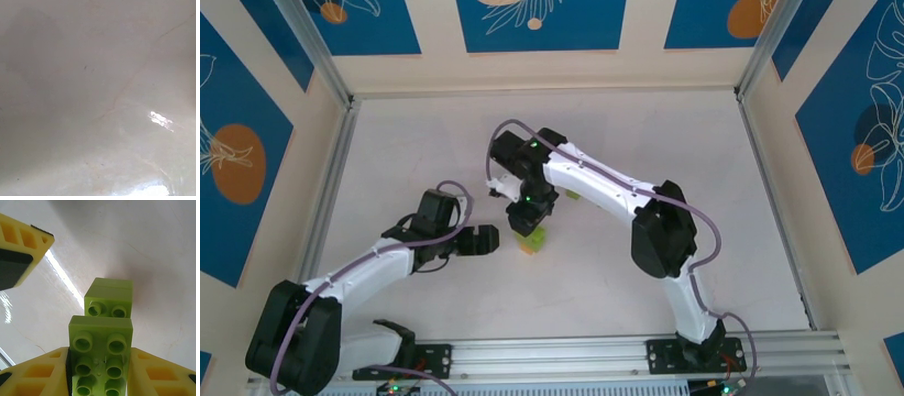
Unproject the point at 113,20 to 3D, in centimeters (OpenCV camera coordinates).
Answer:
(0.6, -3.4, 14.8)

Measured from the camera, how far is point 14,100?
5.14 inches

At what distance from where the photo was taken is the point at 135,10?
153mm

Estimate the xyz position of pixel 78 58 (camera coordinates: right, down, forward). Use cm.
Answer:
(-0.8, -1.7, 14.2)

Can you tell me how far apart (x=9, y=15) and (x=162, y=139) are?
0.089 m

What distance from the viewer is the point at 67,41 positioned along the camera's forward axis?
0.456 ft

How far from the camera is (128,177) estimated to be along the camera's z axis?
0.515ft

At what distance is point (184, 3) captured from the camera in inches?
6.52

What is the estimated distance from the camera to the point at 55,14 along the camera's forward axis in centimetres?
13.6

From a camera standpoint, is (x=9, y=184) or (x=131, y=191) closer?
(x=9, y=184)

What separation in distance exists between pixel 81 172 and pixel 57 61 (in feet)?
0.157

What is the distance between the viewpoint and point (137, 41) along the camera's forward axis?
0.155 metres

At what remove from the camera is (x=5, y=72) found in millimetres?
128

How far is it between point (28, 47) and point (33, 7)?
0.016 m

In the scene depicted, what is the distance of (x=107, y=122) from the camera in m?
0.150

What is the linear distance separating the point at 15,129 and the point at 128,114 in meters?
0.051

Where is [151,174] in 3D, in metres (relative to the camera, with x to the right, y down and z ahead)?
(0.024, 0.034, 0.162)

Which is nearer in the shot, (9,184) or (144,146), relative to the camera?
(9,184)

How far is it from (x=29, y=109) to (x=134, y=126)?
0.049m

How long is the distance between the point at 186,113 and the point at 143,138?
0.026 metres
